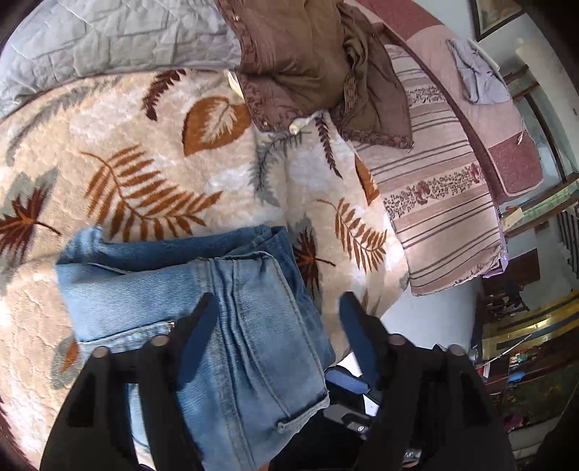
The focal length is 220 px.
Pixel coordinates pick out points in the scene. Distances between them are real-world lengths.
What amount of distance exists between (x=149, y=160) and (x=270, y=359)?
258 mm

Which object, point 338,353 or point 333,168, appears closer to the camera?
point 338,353

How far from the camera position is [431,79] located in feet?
1.39

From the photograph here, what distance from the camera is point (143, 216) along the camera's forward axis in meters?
0.21

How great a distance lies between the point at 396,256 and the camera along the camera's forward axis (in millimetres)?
449

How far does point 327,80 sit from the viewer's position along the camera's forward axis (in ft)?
1.06

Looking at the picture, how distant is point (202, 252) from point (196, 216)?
5.7 cm

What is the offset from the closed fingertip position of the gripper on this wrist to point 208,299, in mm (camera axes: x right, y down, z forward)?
(-37, -1, -18)

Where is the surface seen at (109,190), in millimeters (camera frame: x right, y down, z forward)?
(-189, -52, 194)

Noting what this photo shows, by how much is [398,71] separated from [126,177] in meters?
0.72

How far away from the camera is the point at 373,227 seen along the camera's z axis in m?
0.43

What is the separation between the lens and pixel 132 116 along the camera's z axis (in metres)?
0.23

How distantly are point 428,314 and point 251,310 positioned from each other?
1.49 metres

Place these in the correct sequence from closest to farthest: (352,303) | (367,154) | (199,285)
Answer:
(352,303)
(199,285)
(367,154)

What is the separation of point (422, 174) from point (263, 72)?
0.44 m

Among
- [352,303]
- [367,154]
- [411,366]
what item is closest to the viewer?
[411,366]

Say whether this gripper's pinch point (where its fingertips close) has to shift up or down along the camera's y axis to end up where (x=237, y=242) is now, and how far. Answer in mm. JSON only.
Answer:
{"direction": "up", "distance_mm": 28}

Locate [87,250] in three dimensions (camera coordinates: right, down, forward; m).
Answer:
(-0.162, 0.011, 0.138)

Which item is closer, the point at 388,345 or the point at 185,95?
the point at 388,345

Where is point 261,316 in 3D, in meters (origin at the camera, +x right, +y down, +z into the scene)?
(-0.012, 0.061, 0.164)

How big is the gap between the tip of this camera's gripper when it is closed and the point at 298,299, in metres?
0.12

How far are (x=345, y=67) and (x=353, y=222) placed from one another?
32.2cm

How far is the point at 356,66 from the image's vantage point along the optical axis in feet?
1.07

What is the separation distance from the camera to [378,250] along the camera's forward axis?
1.365 ft

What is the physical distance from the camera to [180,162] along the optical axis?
0.26m

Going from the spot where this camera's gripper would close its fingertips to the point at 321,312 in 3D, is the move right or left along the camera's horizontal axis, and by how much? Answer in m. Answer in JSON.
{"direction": "right", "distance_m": 0.060}

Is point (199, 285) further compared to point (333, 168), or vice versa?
point (333, 168)
